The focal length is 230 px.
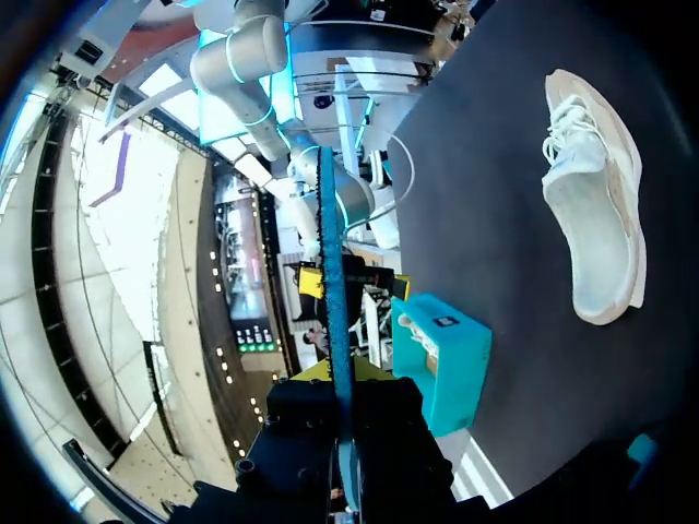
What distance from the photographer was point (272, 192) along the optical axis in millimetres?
6463

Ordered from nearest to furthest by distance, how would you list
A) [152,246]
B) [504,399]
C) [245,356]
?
[504,399] → [152,246] → [245,356]

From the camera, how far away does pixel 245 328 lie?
263.55 inches

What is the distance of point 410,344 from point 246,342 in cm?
722.4

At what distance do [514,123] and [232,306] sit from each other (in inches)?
294.91

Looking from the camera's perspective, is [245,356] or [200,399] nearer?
[200,399]

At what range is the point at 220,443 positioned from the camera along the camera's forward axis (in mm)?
4014

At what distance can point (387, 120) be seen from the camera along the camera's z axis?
2859mm

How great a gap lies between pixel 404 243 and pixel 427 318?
47.6 cm

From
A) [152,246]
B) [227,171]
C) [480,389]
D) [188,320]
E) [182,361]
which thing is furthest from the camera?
[227,171]

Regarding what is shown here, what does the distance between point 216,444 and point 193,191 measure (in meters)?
6.661

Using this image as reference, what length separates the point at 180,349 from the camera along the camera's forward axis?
4130 millimetres

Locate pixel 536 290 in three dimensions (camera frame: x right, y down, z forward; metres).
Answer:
(0.316, 0.039, 0.287)

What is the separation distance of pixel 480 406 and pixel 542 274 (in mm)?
382

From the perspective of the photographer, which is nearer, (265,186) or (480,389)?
(480,389)

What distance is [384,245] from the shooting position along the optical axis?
139.3 centimetres

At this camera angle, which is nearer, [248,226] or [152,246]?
[152,246]

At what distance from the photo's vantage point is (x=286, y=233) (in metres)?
7.161

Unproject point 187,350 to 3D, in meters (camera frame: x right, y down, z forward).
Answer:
(-3.821, 1.997, 4.300)

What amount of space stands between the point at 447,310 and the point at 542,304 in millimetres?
318

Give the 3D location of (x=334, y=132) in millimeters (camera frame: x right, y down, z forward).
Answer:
(-287, -3145, 4731)

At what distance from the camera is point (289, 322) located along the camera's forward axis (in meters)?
7.422

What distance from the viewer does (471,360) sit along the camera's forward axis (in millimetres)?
419
